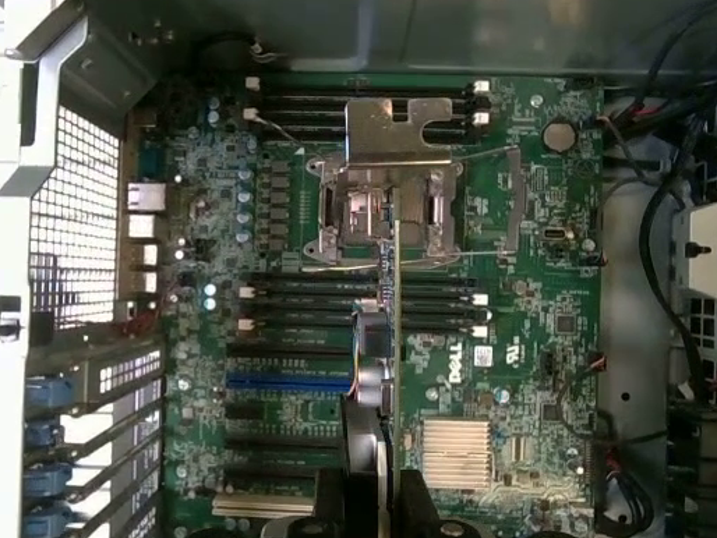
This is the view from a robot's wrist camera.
(1) Judging from the image, how far is the point at (46, 294) from the point at (42, 512)?
A: 202 millimetres B: 100 millimetres C: 409 millimetres
Solution: B: 100 millimetres
(2) Report the point-to-point distance between the point at (302, 443) and the point at (81, 162).
A: 374 millimetres B: 127 millimetres C: 640 millimetres D: 218 millimetres
Solution: D: 218 millimetres
(3) Give me the depth of the point at (42, 512).
A: 239 millimetres B: 118 millimetres C: 58 millimetres
Solution: A: 239 millimetres
(4) Who's farther from the camera here, the point at (81, 162) or the point at (476, 131)?
A: the point at (476, 131) B: the point at (81, 162)
Solution: A: the point at (476, 131)
(5) Estimate the camera's range to the point at (565, 283).
A: 366 millimetres B: 697 millimetres
Solution: A: 366 millimetres
(6) Give the depth of the point at (302, 443) relative to the camera.
A: 666 millimetres B: 360 millimetres C: 194 millimetres D: 1233 millimetres
Solution: B: 360 millimetres
(7) Check whether the distance from the camera to the point at (46, 294) exceeds 100 millimetres.
A: Yes B: No
Solution: A: Yes
